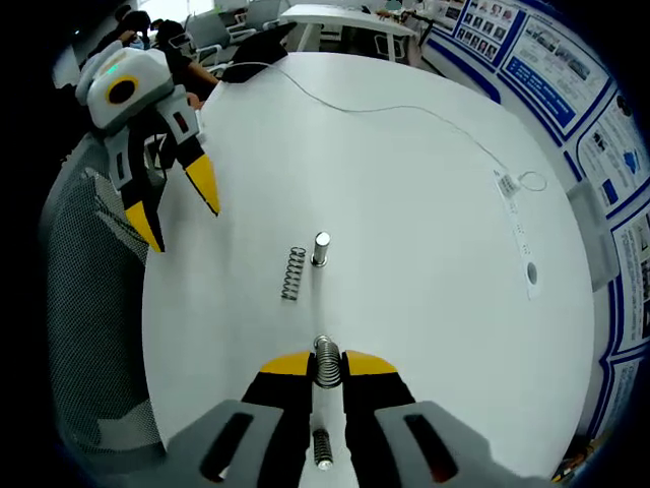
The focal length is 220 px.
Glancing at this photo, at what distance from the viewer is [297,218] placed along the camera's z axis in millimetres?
238

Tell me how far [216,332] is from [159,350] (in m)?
0.086

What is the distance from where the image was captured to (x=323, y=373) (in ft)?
0.326

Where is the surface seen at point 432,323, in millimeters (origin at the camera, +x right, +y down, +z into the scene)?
(116, 82, 212)

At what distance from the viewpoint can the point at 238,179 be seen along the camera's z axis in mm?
249

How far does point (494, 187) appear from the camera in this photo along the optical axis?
1.001 feet

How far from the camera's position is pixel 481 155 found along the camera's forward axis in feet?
1.100

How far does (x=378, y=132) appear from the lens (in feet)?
1.003

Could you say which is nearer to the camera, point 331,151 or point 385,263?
point 385,263

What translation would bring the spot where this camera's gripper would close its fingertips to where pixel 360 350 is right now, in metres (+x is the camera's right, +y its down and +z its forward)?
(0.027, 0.037, 0.071)

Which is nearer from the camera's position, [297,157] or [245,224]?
[245,224]

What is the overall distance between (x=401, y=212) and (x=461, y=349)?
18.8 cm

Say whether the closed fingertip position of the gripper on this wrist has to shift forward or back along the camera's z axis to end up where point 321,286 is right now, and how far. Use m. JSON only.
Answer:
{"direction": "forward", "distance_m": 0.089}

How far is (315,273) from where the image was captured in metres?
0.218

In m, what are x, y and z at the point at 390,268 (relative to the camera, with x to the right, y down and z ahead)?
(0.068, 0.020, 0.229)

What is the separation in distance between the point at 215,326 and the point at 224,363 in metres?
0.039

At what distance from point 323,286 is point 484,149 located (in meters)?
0.459

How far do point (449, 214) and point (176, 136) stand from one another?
32.9 centimetres

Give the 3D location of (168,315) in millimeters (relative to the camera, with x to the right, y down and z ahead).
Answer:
(-181, 73, 184)

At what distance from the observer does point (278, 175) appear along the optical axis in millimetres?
256

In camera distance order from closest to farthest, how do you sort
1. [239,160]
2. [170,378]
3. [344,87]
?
1. [170,378]
2. [239,160]
3. [344,87]

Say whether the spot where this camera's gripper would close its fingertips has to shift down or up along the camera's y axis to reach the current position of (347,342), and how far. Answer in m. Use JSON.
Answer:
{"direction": "down", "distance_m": 0.028}

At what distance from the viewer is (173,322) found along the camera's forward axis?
0.182m

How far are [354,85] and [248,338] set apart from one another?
1.627ft

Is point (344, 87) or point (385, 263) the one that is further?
point (344, 87)

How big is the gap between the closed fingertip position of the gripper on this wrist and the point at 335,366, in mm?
20

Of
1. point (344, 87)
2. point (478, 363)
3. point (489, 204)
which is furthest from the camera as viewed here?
point (344, 87)
